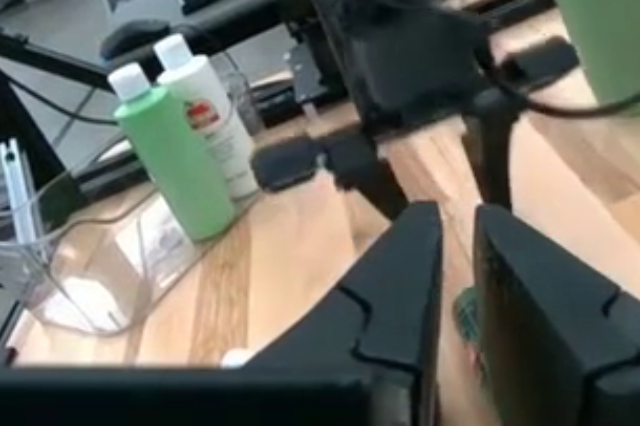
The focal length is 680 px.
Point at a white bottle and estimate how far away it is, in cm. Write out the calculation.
Pixel: (192, 80)
Edges: (164, 40), (258, 187)
Span in pixels = √((258 − 164)² + (187 − 40)²) = 174 px
True span ≈ 16.4 cm
Distance from the camera = focal length × true span ÷ span in pixels = 680 × 16.4 ÷ 174 = 64.1 cm
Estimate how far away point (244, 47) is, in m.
1.172
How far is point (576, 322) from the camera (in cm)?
6.7
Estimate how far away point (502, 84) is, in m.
0.356
